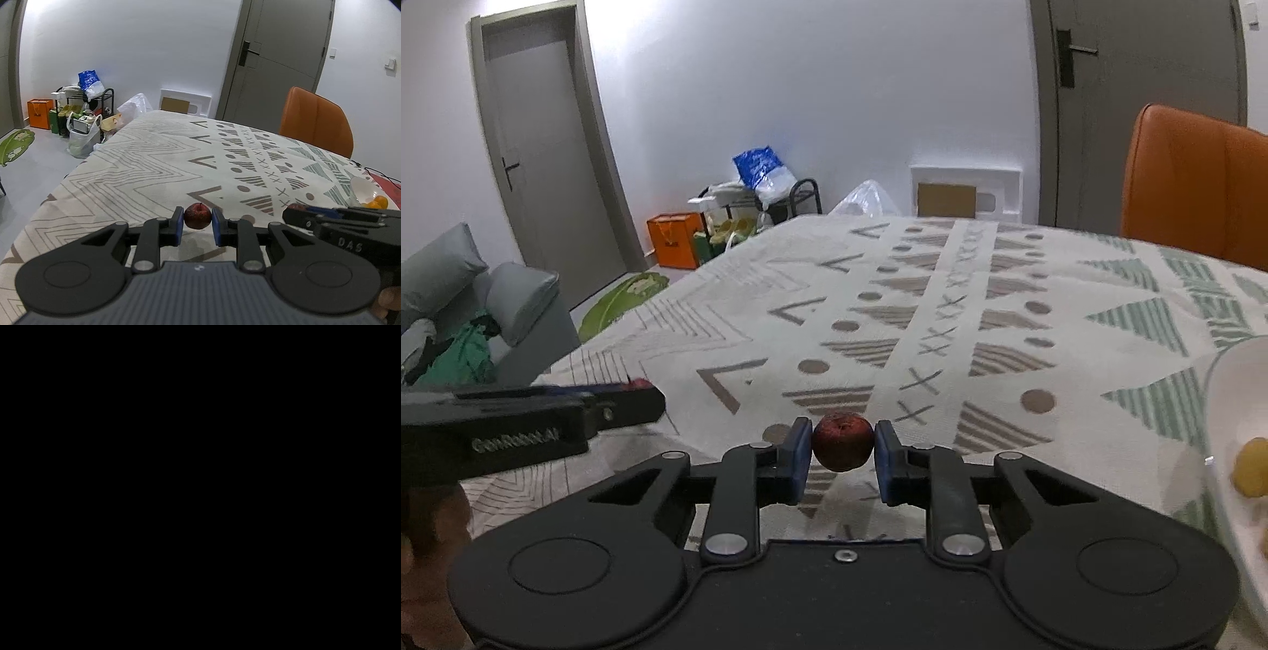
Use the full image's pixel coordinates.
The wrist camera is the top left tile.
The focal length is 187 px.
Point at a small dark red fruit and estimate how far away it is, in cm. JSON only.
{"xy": [197, 216], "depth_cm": 14.2}
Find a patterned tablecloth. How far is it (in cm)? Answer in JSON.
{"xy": [163, 170], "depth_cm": 25.2}
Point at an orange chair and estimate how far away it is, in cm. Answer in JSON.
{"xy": [315, 123], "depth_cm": 72.6}
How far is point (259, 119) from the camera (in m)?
1.661
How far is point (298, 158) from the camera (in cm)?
38.0
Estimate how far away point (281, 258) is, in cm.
6.7
